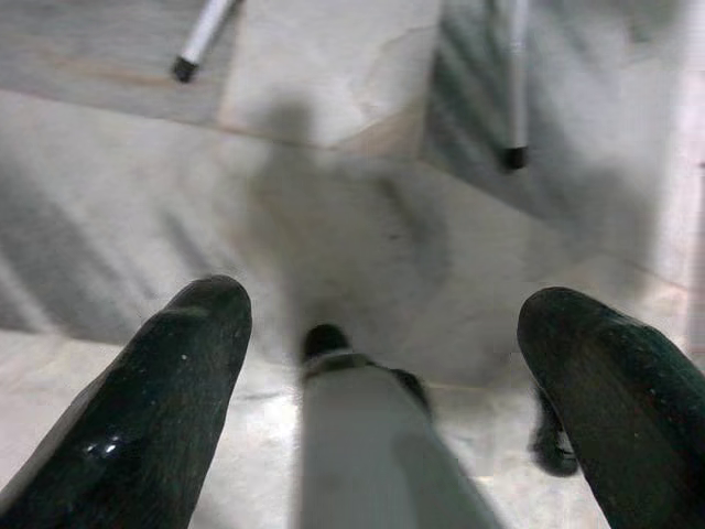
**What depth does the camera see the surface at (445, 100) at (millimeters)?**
661mm

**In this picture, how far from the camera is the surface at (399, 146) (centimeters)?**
64.8cm

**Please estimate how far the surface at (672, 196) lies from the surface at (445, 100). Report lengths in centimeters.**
41.9cm

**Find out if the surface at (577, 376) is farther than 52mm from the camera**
yes

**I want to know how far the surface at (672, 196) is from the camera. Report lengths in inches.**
28.9in

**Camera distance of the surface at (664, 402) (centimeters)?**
6.0cm

